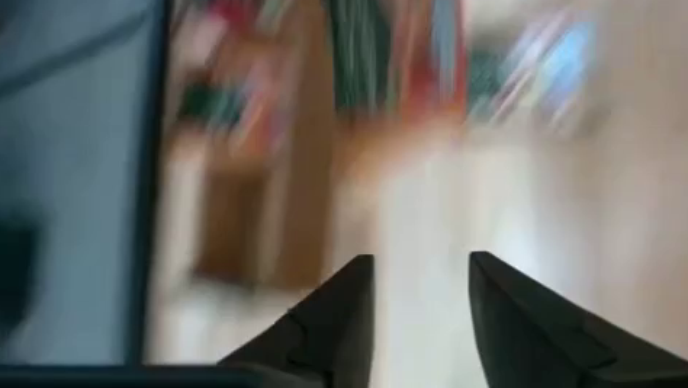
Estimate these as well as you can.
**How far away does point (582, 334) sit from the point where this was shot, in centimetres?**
6.4cm

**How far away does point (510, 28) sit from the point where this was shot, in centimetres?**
24.9cm

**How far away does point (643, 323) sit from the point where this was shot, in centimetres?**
19.4cm

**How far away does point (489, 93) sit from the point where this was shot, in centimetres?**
24.9cm

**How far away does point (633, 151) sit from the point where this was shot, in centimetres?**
20.6cm

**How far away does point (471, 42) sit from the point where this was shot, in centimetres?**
26.2cm

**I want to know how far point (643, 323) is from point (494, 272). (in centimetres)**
15.0cm

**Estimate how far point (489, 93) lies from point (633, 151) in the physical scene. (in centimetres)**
7.8cm

